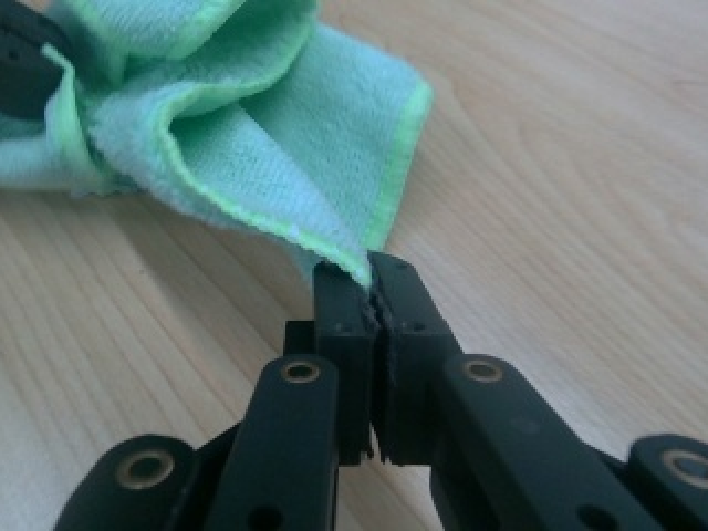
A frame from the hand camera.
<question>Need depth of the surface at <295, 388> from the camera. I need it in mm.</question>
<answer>67</answer>
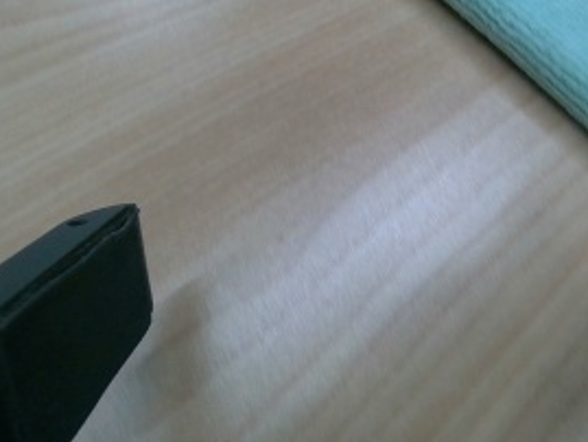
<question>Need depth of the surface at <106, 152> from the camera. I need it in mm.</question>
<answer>130</answer>
